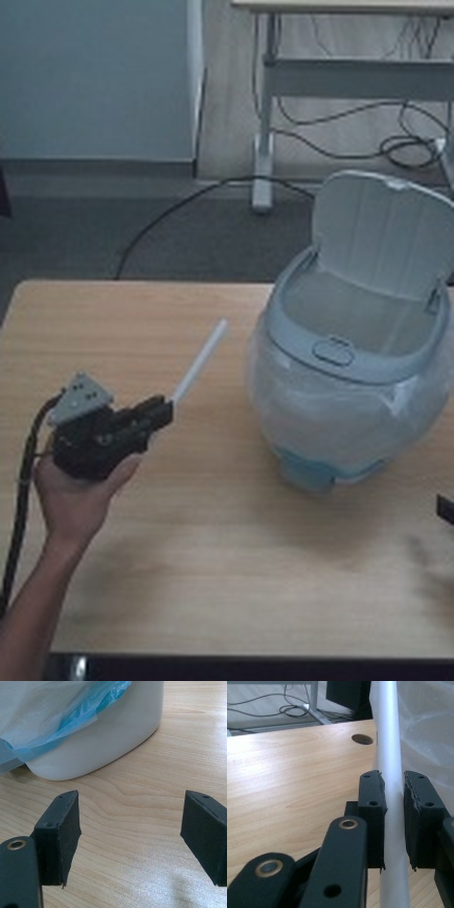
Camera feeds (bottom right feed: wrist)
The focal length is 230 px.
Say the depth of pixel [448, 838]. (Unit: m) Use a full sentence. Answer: The distance from the camera to pixel [448, 838] is 0.067 m.
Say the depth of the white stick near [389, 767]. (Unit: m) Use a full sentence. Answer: The distance from the camera to the white stick near [389, 767] is 0.116 m.
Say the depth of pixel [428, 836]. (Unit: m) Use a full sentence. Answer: The distance from the camera to pixel [428, 836] is 0.080 m.
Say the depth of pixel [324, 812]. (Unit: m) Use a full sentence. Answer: The distance from the camera to pixel [324, 812] is 0.322 m.
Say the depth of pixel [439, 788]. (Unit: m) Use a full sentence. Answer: The distance from the camera to pixel [439, 788] is 0.203 m.
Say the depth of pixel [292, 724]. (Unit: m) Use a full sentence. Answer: The distance from the camera to pixel [292, 724] is 1.836 m.
